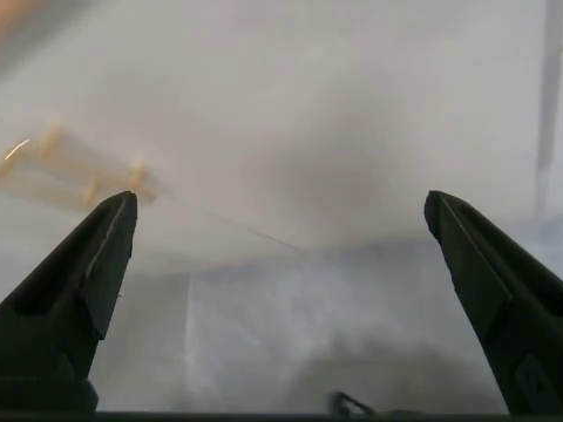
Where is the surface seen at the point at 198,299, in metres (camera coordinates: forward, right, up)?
(1.072, -0.235, -0.251)

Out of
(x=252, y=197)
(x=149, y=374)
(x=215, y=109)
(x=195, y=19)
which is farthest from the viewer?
(x=149, y=374)

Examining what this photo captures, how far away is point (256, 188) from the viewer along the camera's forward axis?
0.467m

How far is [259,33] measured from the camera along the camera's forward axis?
0.777 ft

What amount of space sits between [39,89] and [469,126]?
0.358 metres

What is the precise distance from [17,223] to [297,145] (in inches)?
18.43

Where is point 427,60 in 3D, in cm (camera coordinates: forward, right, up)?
(26.8, 10.0, 10.3)

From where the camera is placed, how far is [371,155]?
398 millimetres

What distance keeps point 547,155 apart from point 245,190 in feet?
1.063

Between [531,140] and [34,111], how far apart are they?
448 mm

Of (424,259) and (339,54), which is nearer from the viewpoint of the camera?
(339,54)

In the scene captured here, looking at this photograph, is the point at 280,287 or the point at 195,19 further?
the point at 280,287

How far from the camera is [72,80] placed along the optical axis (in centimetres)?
26.8

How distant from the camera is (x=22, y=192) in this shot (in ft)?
1.491

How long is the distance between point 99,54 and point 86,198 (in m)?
0.267

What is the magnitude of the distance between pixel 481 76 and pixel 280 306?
74.4 cm

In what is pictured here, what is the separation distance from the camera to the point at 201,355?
1.020 metres

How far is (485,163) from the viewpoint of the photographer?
42.4 cm

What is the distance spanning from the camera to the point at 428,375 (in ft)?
2.426

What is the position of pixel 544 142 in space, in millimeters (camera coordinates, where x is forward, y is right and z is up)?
(384, 253, 66)

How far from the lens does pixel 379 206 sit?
542mm

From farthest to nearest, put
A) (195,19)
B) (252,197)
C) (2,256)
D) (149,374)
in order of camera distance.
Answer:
1. (149,374)
2. (2,256)
3. (252,197)
4. (195,19)

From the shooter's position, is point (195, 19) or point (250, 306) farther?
point (250, 306)
